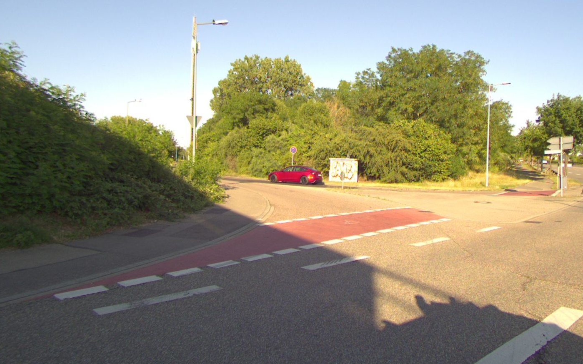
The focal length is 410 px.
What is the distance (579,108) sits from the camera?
35995mm

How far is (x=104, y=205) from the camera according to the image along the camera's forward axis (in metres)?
9.67

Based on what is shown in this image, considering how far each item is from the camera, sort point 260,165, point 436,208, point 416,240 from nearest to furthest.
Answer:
point 416,240, point 436,208, point 260,165

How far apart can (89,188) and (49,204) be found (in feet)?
6.10

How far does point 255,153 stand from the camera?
43398 millimetres

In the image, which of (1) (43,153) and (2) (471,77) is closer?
(1) (43,153)

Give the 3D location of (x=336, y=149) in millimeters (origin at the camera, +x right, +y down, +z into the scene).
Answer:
(4298, -2949, 38780)

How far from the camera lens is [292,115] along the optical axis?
51.5 m

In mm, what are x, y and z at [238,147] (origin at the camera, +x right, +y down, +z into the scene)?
(-5760, -3745, 45982)

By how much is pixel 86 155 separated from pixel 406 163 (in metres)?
30.0

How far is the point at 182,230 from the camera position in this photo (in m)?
9.55

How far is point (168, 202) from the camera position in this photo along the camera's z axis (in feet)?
40.7

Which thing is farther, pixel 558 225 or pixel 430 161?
pixel 430 161

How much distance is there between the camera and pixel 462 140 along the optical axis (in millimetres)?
41257

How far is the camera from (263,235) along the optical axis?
29.8ft

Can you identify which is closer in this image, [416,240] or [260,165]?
[416,240]

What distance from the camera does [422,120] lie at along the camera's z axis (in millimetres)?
38564

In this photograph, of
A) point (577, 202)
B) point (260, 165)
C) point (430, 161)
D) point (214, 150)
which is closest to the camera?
point (577, 202)

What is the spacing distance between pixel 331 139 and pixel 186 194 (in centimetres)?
2741

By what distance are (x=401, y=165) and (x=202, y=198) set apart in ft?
83.3

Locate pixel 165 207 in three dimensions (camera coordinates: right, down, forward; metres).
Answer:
(-3.46, 0.67, 11.49)

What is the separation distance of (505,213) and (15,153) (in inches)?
555

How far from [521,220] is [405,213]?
3.50 meters
